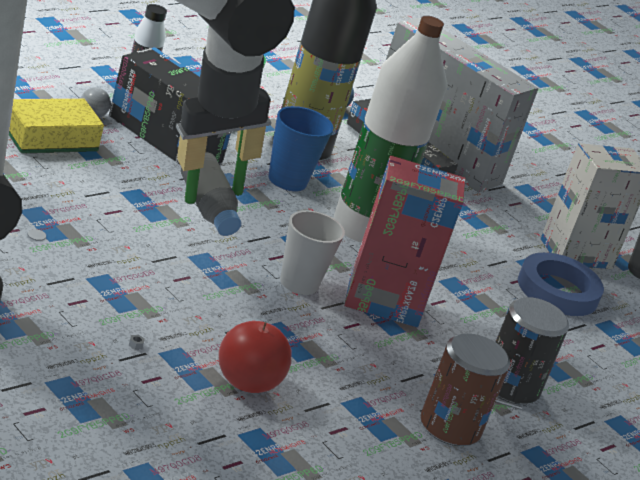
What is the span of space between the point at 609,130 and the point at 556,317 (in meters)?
0.827

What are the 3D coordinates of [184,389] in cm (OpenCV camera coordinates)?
(-14.9, 16.5, 186.7)

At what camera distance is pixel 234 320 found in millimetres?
2006

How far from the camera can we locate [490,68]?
7.934 ft

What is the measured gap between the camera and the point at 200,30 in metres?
2.655

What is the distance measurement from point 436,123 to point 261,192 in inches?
12.94

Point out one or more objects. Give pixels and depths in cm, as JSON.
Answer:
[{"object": "bottle", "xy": [216, 197], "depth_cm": 197.8}]

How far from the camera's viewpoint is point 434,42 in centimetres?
211.9

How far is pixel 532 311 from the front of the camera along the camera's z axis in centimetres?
198.8

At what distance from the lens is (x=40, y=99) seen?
2246 millimetres

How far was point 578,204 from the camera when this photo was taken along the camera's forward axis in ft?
7.497

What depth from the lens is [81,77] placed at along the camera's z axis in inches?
95.20

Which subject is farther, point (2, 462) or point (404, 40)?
point (404, 40)

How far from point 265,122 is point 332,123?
1.457 ft

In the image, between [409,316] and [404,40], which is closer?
[409,316]

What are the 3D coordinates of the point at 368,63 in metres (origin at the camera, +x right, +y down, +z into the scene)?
(0.078, -0.283, 2.719)

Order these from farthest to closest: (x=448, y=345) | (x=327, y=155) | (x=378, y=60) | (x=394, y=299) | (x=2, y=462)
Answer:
(x=378, y=60) → (x=327, y=155) → (x=394, y=299) → (x=448, y=345) → (x=2, y=462)

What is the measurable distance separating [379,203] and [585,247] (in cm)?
42.4
